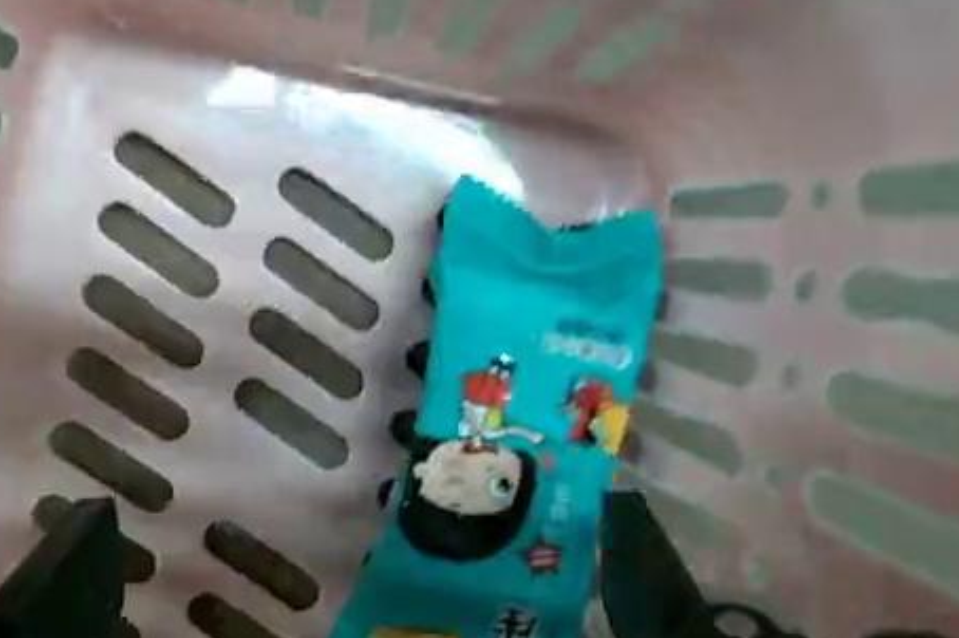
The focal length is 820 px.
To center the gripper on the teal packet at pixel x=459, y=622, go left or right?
Right.
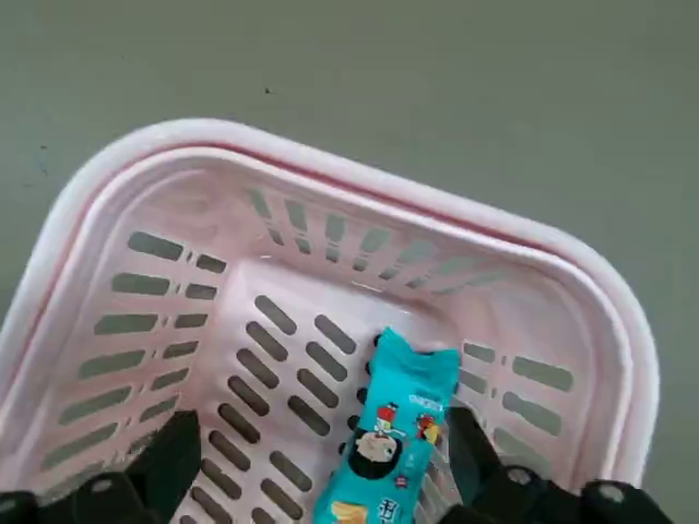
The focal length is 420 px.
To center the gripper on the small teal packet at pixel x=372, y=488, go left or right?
Right.
